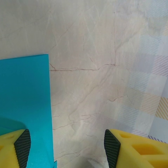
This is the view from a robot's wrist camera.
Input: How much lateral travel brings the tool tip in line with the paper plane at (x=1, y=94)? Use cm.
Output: Just about 3.6 centimeters to the left.
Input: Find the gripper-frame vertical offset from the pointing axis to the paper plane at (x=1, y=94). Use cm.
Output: About 3.5 centimeters up.
